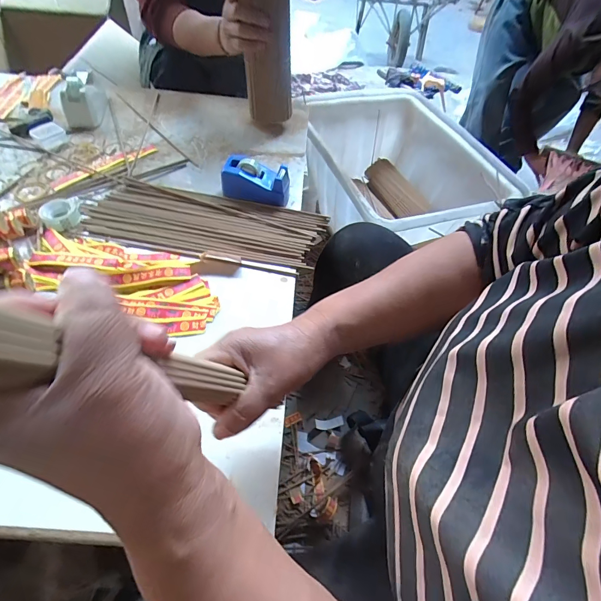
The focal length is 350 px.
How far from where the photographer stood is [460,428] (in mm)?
211

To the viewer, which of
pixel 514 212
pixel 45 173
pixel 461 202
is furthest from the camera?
pixel 461 202

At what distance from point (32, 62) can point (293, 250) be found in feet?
3.936

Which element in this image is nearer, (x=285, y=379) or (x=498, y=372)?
(x=498, y=372)

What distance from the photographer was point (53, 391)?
0.392ft

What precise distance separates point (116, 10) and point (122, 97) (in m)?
1.282

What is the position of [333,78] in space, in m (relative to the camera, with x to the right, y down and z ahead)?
(0.158, -1.063, 1.690)

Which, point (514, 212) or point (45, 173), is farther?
point (45, 173)

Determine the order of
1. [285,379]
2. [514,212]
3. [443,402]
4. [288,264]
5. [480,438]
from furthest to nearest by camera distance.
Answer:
[288,264], [514,212], [285,379], [443,402], [480,438]

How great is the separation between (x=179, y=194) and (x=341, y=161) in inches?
32.73

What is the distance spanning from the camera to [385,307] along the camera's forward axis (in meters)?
0.290

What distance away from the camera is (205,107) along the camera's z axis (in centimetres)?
71.6

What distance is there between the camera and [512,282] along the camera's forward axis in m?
0.241

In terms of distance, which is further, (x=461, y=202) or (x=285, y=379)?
(x=461, y=202)

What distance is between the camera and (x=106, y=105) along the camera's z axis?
0.690m

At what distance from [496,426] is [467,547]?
68mm

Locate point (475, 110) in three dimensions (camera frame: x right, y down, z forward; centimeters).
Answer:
(56.7, -61.3, 114.0)

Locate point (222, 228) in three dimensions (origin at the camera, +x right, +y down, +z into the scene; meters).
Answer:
(-0.111, -0.103, 0.504)

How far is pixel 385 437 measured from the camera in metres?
0.388

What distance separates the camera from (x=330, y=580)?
0.985 feet

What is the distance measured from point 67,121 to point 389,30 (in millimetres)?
2283

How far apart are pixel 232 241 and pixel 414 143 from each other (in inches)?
29.59

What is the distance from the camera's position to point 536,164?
1139 mm
